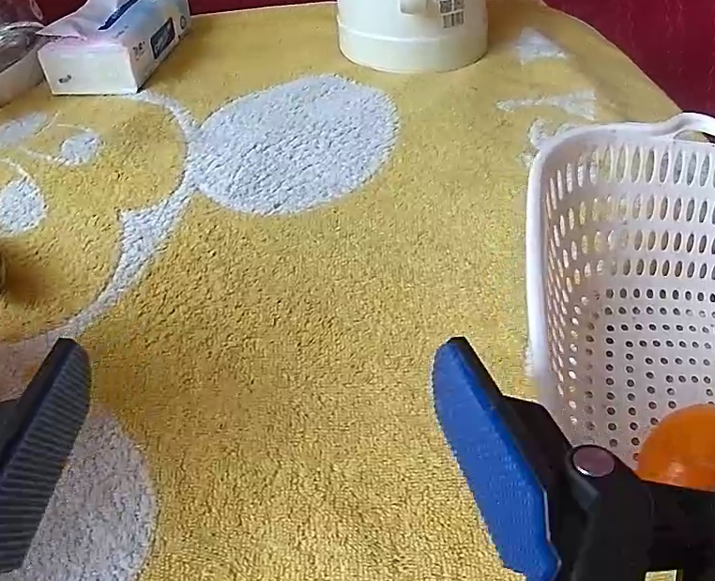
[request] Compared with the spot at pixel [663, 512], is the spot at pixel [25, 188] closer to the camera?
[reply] No.
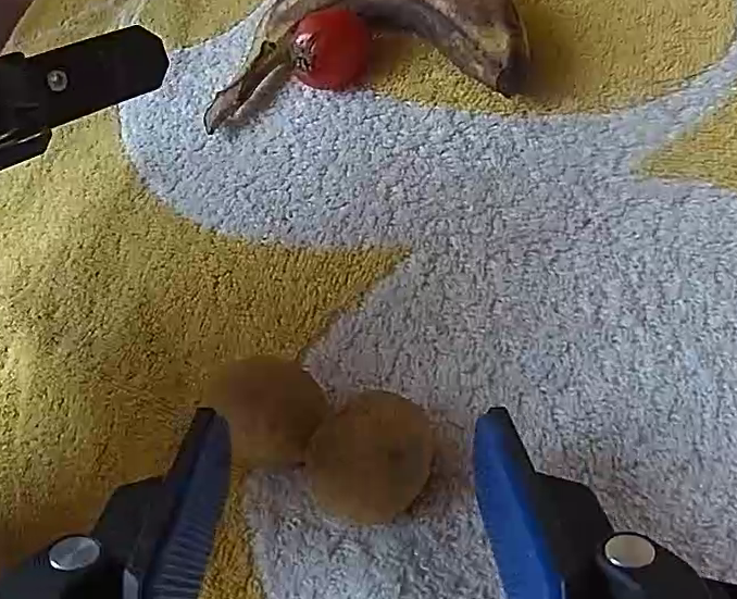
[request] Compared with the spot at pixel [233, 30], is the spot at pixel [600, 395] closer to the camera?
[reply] Yes.
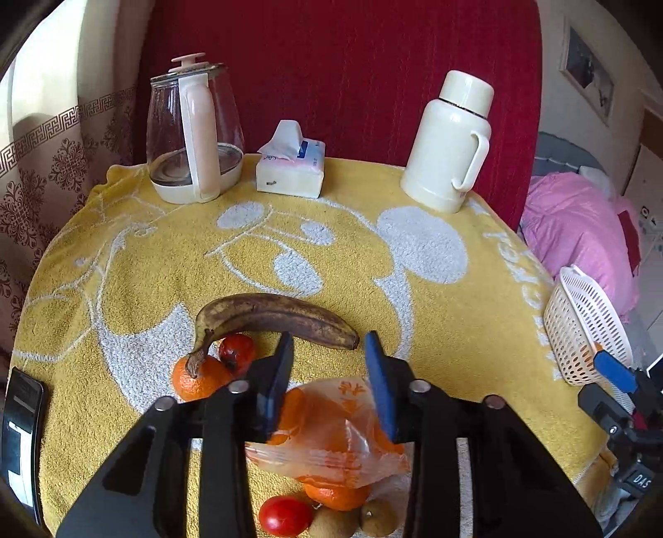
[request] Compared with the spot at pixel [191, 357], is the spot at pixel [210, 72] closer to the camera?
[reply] No.
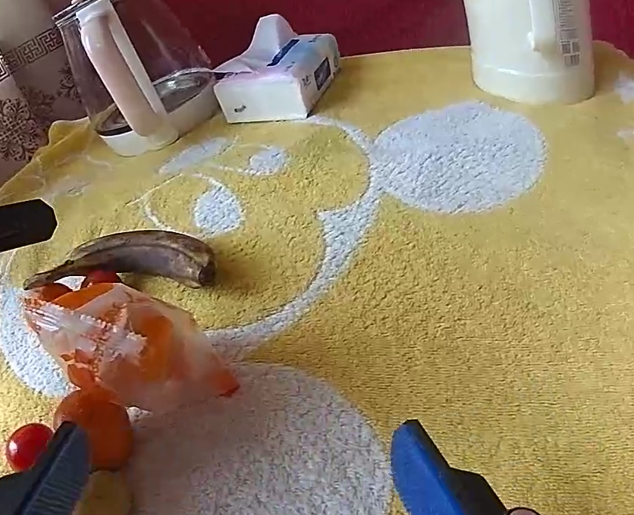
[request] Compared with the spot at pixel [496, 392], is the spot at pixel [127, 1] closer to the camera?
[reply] No.
